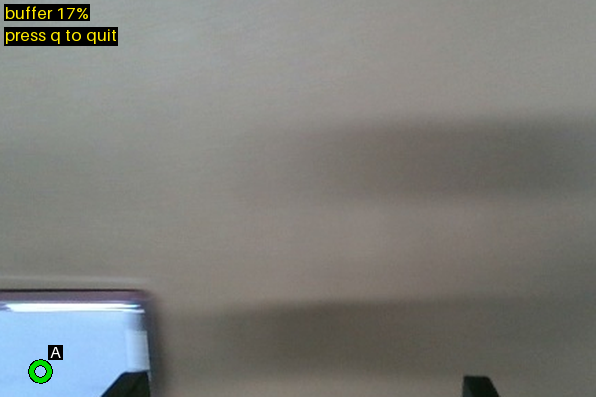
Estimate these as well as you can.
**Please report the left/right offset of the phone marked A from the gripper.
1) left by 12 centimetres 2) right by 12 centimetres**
1) left by 12 centimetres

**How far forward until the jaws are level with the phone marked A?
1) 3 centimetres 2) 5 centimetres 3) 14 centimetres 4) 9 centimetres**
2) 5 centimetres

